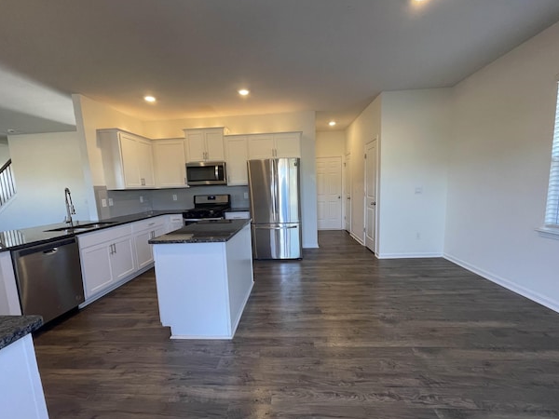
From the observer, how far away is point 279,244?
14.2 ft

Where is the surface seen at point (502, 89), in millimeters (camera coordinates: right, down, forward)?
(2713, -1450, 2927)

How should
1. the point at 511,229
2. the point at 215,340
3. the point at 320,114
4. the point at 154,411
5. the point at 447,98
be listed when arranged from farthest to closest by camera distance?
the point at 320,114 > the point at 447,98 > the point at 511,229 > the point at 215,340 > the point at 154,411

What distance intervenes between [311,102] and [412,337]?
377cm

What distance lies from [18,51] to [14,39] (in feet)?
0.84

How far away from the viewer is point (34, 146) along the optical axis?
5543 millimetres

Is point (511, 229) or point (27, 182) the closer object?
point (511, 229)

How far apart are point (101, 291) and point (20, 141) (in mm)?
5150

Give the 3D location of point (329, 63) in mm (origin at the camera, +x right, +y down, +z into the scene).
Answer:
(598, -1738, 2897)

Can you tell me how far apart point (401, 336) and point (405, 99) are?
357 centimetres

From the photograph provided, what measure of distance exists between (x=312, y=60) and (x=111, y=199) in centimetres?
376

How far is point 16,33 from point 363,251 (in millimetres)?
5223

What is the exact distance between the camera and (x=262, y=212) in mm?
4314

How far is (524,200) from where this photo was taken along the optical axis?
2.67m

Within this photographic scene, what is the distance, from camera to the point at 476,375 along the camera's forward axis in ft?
5.28

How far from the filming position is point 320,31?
7.49 feet

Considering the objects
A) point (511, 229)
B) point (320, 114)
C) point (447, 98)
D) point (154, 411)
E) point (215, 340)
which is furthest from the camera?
point (320, 114)

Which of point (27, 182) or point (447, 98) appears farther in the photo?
point (27, 182)

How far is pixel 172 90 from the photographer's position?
11.6ft

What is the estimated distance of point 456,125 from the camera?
3734 millimetres

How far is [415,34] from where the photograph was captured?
241cm

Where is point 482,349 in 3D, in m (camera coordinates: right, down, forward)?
(1.60, 1.11, 1.85)
